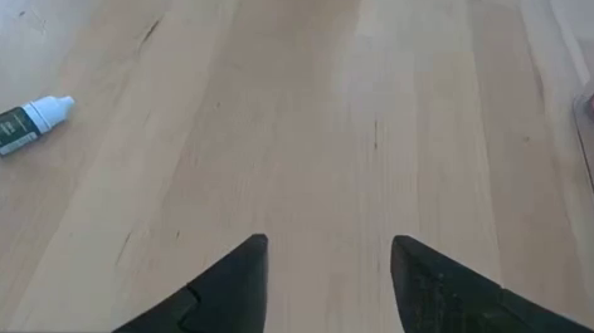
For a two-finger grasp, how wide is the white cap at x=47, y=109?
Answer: Side to side, the width of the white cap at x=47, y=109 is about 15 millimeters.
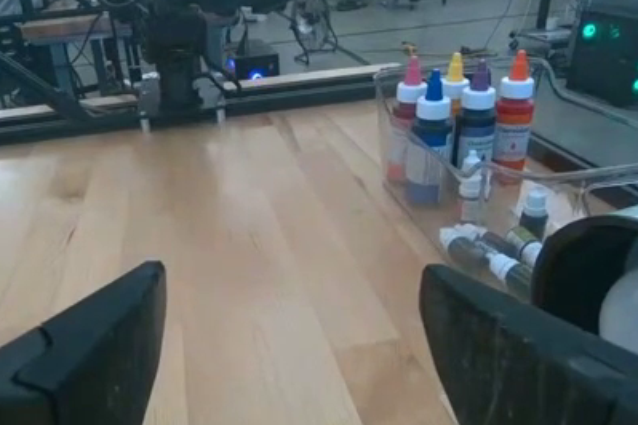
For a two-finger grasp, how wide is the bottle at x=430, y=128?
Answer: Side to side, the width of the bottle at x=430, y=128 is about 34 millimeters.
